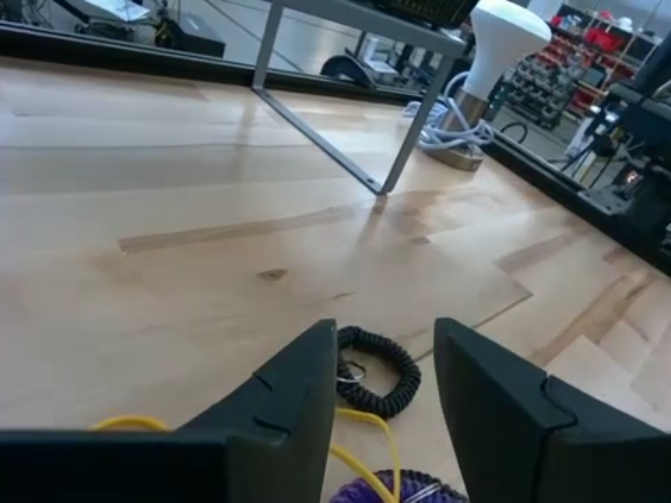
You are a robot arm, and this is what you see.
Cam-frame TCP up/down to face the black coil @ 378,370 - down
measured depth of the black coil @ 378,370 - 22.4 cm
